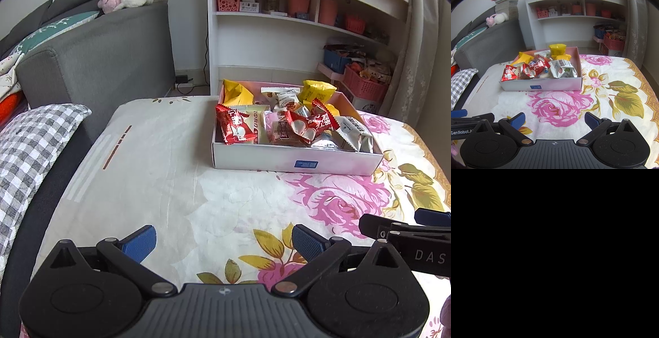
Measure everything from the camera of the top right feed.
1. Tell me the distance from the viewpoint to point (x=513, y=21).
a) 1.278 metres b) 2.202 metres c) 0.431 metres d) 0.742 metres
d)
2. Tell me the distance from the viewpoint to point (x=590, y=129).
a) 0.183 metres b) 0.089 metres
a)
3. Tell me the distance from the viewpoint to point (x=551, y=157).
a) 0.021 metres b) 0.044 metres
b)
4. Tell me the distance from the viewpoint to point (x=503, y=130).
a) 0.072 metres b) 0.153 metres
a)
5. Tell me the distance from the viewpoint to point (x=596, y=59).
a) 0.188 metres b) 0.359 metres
b)
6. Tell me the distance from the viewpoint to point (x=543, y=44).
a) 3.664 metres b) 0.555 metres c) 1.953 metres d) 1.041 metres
d)
